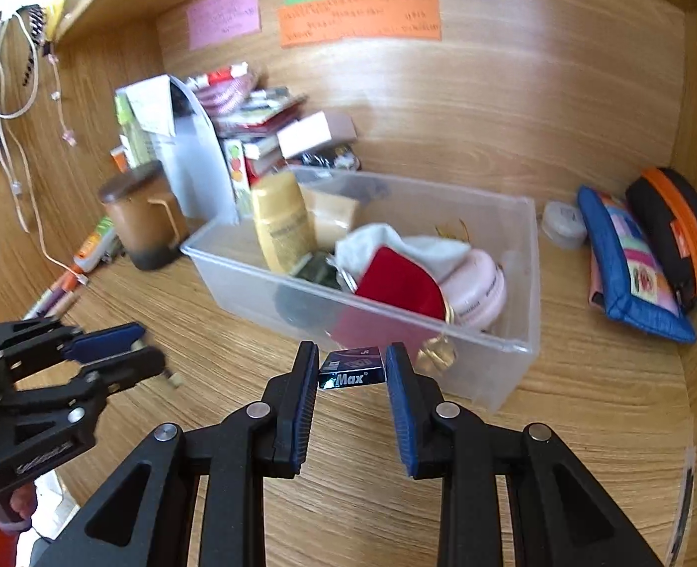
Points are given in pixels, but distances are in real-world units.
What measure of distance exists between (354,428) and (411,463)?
13.1 centimetres

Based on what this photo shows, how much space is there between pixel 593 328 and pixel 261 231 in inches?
11.97

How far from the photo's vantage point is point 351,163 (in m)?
0.35

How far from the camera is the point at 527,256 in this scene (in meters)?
0.20

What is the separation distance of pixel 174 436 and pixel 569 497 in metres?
0.10

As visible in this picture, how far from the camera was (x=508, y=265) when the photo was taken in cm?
25.9

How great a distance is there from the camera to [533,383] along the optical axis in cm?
19.1

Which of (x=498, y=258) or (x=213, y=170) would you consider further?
(x=213, y=170)

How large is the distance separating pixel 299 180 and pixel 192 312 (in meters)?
0.18

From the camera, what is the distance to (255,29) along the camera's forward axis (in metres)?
0.30

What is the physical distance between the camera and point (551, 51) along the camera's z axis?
0.674 ft

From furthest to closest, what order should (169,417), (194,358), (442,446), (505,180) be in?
1. (505,180)
2. (194,358)
3. (169,417)
4. (442,446)

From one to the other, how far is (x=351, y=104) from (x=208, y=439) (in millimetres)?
395

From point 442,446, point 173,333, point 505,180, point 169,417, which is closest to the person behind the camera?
point 442,446

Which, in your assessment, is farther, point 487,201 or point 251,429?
point 487,201

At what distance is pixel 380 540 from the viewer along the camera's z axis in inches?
5.07

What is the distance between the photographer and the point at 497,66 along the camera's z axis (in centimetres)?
24.8

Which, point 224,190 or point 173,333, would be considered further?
point 224,190

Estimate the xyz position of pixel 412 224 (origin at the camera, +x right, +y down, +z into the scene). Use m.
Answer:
(0.063, -0.059, 0.297)

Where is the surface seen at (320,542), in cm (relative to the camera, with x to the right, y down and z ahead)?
(-1.6, 15.0, 13.0)

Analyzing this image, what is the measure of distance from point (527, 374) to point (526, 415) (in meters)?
0.04

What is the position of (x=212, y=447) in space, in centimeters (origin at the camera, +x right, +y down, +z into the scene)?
(-3.5, 4.3, 6.6)

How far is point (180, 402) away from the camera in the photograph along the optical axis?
203 mm
